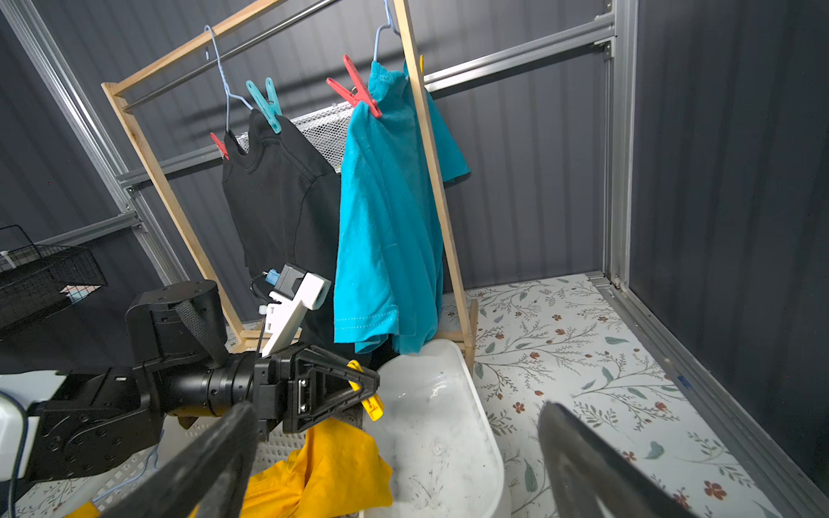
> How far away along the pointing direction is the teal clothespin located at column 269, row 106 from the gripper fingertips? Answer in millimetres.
320
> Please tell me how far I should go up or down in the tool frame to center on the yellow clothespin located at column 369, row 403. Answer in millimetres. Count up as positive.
-179
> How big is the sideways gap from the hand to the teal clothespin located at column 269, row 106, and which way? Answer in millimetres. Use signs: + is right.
-162
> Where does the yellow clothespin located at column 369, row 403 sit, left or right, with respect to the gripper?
left
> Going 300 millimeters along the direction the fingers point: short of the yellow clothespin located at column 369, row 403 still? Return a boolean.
False
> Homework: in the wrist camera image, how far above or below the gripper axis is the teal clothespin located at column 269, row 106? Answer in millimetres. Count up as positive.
80
